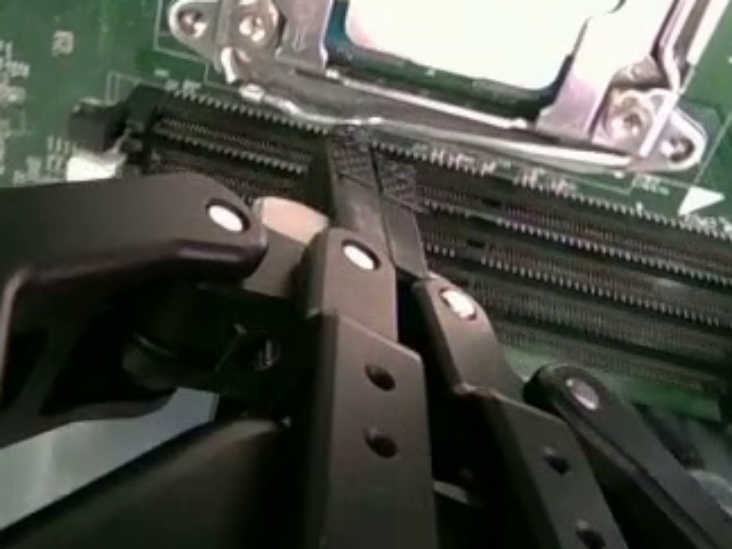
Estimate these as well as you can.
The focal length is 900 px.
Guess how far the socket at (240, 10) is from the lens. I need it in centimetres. 15.8 centimetres
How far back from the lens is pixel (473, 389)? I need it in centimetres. 10.6 centimetres
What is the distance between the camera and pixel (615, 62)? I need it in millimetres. 158 millimetres
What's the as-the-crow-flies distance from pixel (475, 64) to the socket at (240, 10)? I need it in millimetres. 43 millimetres
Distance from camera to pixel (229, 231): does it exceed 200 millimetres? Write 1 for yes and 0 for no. 0
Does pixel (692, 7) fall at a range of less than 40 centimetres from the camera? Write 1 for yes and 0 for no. 1
